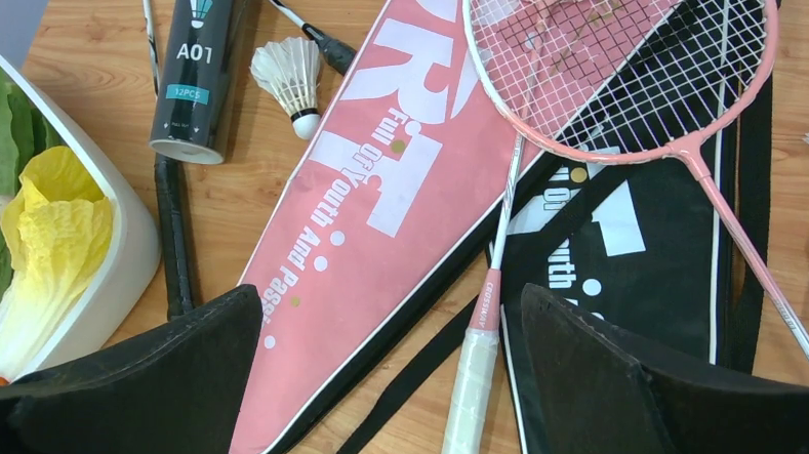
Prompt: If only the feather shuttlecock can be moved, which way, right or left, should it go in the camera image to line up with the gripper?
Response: right

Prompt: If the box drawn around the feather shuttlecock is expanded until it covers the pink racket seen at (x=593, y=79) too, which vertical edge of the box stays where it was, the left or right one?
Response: left

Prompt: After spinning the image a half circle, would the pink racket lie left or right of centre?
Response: left

